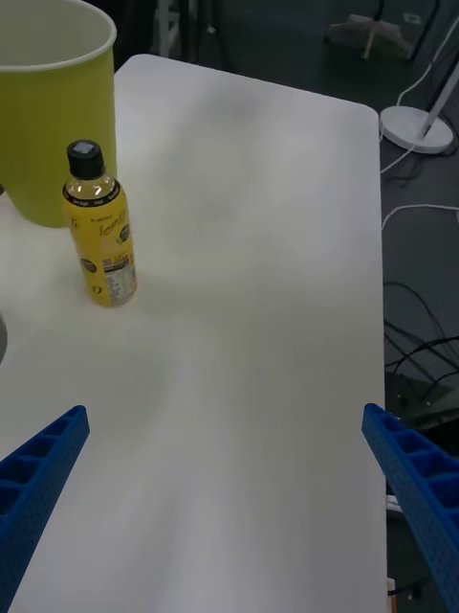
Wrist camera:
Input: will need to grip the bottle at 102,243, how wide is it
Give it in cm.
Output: 6.0 cm
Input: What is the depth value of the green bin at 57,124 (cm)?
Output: 42.1 cm
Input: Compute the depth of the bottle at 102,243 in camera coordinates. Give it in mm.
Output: 389 mm
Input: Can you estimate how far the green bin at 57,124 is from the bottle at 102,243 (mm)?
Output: 158 mm
